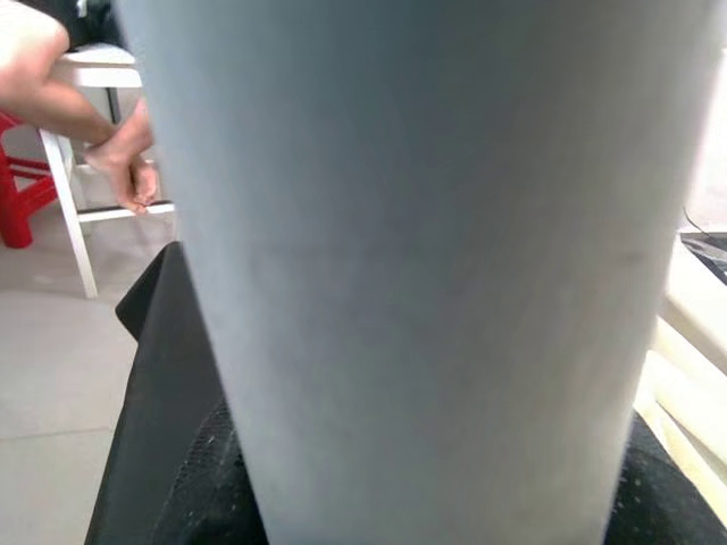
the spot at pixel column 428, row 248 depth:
5 cm
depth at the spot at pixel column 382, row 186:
5 cm
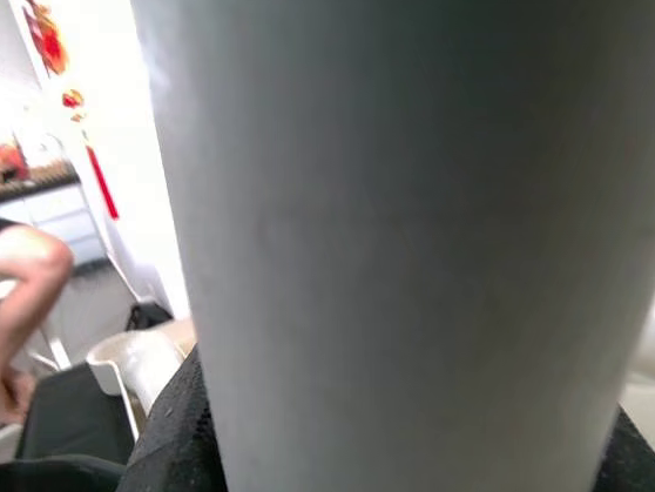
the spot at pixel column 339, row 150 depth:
4 cm
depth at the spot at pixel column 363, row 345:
5 cm
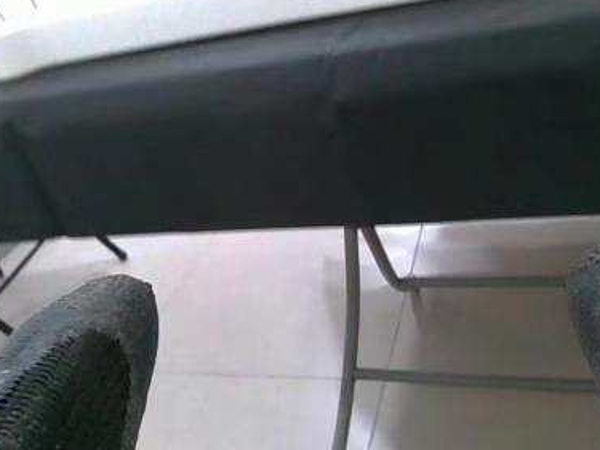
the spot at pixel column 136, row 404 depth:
9 cm
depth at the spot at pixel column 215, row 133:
38 cm
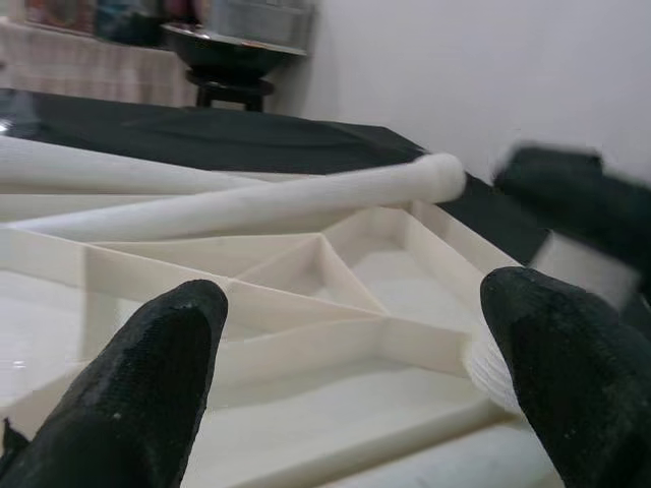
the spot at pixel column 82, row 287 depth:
26 cm
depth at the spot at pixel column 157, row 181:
32 cm
